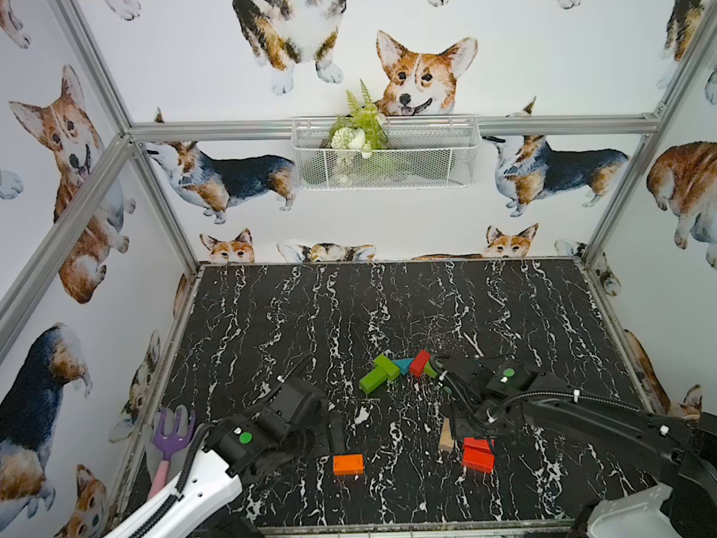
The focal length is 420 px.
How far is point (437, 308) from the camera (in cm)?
113.5
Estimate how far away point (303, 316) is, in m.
1.122
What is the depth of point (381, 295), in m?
1.165
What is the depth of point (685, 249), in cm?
91.7
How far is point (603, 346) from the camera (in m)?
1.052
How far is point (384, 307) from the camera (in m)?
1.137
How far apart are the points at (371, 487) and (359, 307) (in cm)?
46.5
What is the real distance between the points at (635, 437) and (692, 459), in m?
0.053
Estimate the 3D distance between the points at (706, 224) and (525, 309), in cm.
42.8
